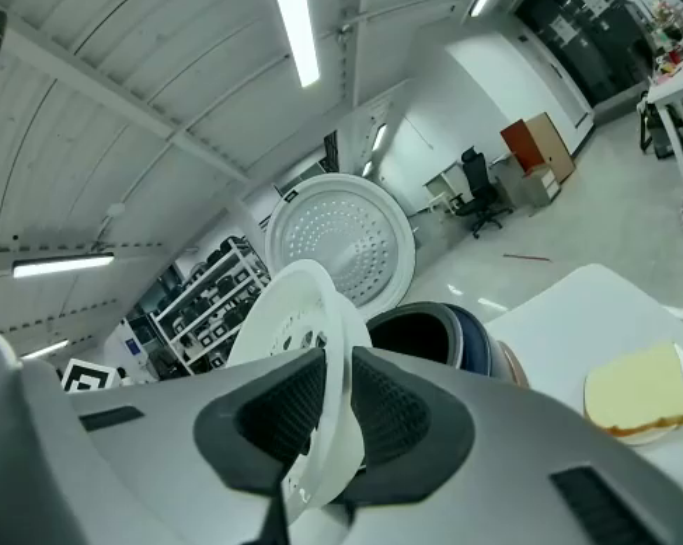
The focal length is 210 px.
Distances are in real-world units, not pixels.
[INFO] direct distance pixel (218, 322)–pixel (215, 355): 0.6 m
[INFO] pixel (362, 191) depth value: 0.3 m
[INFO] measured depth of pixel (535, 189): 1.9 m
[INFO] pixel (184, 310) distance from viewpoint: 3.0 m
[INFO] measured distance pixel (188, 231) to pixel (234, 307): 1.5 m
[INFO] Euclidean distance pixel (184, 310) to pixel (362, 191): 3.8 m
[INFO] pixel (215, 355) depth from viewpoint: 2.9 m
